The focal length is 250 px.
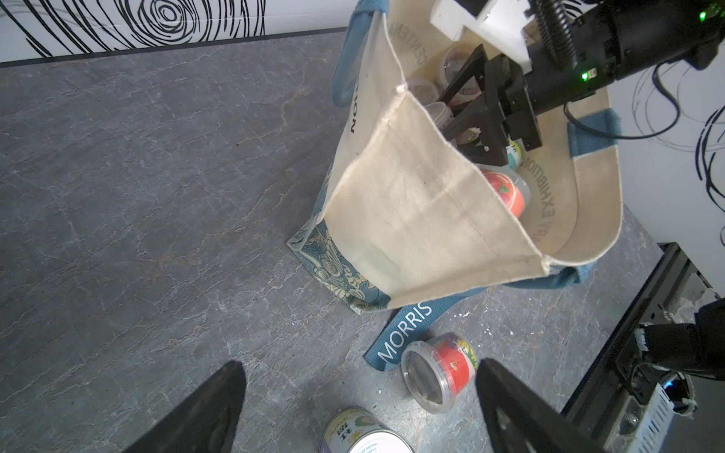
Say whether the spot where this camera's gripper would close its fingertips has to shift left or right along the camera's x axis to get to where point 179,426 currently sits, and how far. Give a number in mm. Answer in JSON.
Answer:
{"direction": "left", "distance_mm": 46}

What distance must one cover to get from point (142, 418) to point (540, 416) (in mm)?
319

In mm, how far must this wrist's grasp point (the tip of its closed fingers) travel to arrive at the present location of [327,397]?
226

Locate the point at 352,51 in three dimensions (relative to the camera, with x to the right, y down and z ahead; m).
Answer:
(-0.006, -0.133, 0.203)

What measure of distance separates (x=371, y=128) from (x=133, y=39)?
45.5cm

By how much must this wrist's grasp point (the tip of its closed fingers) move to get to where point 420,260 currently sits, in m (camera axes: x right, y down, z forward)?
(0.046, -0.028, 0.098)

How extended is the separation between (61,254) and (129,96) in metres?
0.203

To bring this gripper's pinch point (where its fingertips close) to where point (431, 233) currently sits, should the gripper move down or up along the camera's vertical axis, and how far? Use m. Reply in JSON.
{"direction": "up", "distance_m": 0.047}

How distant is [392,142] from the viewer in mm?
151

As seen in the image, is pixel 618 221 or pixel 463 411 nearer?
pixel 618 221

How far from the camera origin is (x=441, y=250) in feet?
0.571

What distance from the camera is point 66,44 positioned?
34.3cm

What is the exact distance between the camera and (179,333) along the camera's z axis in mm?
262

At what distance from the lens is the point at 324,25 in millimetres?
517

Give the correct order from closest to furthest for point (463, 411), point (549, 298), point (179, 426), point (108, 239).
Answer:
point (179, 426), point (108, 239), point (463, 411), point (549, 298)

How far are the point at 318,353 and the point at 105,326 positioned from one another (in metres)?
0.210

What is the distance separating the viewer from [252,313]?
0.288 metres

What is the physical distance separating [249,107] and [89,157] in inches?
7.69

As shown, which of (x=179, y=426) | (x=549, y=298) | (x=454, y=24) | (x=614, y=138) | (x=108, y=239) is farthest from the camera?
(x=549, y=298)

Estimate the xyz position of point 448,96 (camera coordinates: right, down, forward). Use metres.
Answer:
(0.103, -0.145, 0.297)

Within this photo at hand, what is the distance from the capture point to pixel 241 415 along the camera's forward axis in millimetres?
253

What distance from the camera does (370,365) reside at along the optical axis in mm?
306

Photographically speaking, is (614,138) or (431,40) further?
(431,40)

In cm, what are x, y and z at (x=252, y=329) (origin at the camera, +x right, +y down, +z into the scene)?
(-11.9, 10.4, 28.2)

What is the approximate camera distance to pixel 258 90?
0.396 metres

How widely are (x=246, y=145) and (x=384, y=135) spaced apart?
0.277 metres

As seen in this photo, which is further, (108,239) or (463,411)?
(463,411)
